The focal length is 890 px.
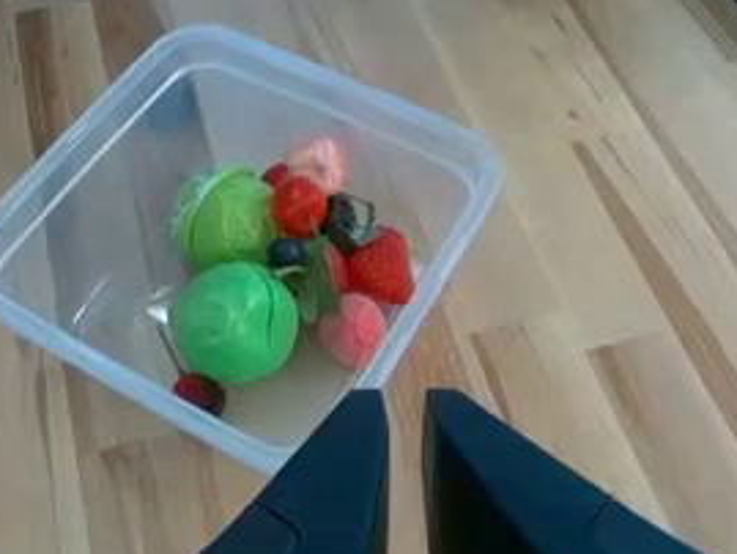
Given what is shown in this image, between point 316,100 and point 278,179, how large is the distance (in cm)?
5.3

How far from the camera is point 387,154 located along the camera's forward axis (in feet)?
1.47

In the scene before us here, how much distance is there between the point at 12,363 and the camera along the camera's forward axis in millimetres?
388

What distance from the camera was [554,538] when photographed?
0.228ft

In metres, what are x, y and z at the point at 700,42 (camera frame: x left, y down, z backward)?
(-0.194, -0.138, -0.536)

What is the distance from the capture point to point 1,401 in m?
0.38

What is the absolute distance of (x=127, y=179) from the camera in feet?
1.46

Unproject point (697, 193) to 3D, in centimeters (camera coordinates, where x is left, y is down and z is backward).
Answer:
(-16.8, -4.3, -46.9)

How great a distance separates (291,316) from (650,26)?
1.012ft

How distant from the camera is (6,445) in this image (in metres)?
0.37

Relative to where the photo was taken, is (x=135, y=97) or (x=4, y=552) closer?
(x=4, y=552)

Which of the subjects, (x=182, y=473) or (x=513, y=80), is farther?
(x=513, y=80)

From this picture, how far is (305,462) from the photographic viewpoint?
83 mm

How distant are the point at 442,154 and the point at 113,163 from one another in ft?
0.55

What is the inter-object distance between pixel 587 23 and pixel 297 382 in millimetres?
296

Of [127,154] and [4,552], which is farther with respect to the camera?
[127,154]

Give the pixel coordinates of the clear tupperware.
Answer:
(231,231)

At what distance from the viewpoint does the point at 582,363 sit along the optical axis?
1.338ft
